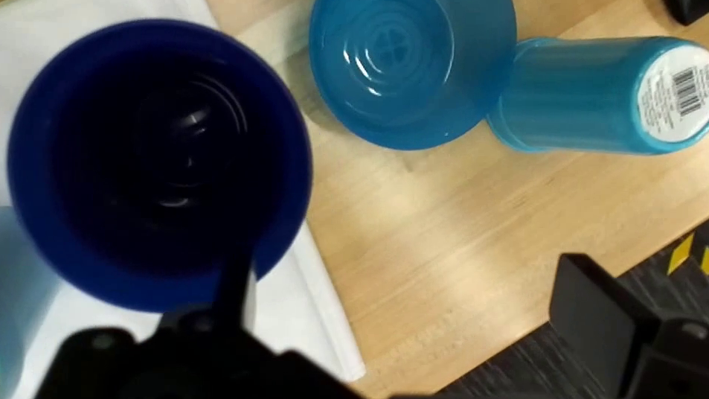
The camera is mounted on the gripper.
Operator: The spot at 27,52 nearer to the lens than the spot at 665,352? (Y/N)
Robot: N
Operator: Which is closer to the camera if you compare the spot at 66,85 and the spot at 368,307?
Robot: the spot at 66,85
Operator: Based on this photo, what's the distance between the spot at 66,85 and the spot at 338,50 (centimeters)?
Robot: 20.6 cm
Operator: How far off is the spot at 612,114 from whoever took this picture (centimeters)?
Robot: 27.6 cm
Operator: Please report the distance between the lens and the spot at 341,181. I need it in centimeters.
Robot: 36.1 cm
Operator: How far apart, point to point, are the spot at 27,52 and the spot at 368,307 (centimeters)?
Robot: 26.5 cm
